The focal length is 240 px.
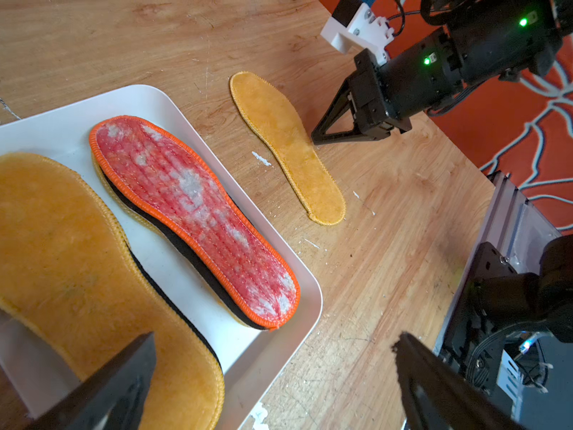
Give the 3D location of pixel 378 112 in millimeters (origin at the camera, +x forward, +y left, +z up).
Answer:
(236, -88, 93)

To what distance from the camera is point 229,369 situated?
0.203 meters

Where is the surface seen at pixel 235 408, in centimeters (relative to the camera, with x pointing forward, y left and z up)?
(17.7, 3.7, -13.2)

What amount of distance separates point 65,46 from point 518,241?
28.13 inches

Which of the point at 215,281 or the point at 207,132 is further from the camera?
the point at 207,132

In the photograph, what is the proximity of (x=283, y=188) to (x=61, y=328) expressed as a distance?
0.739 feet

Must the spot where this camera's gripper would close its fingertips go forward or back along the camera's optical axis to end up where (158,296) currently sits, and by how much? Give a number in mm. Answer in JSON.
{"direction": "forward", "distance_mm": 77}

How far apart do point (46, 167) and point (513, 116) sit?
0.682 m

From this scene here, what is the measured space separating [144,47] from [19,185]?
0.217 m

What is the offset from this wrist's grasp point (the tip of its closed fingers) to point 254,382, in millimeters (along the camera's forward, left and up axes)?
(93, 20, -74)

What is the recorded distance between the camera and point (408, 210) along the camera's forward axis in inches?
14.44

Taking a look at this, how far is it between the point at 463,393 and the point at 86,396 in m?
0.101

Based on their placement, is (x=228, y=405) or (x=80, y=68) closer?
(x=228, y=405)

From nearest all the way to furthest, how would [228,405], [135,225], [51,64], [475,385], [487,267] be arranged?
1. [228,405]
2. [135,225]
3. [51,64]
4. [475,385]
5. [487,267]

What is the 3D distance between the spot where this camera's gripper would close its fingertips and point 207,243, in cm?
12.8

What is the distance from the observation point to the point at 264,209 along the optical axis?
0.891 ft

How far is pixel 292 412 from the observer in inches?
8.39

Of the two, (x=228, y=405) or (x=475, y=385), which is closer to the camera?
(x=228, y=405)

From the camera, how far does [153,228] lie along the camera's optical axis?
0.689 ft

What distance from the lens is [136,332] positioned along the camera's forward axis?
157 millimetres

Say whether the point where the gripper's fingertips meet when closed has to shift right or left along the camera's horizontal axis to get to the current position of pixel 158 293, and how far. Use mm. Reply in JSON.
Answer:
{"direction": "left", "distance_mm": 91}

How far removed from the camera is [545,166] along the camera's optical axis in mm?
478

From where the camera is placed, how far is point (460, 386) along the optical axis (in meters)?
0.071

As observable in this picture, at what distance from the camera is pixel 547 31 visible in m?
0.185

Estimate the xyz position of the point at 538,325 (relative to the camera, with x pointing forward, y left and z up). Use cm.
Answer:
(29.8, -28.8, -11.9)

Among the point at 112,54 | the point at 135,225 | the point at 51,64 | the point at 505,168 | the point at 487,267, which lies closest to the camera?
the point at 135,225

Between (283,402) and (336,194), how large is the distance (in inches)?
8.65
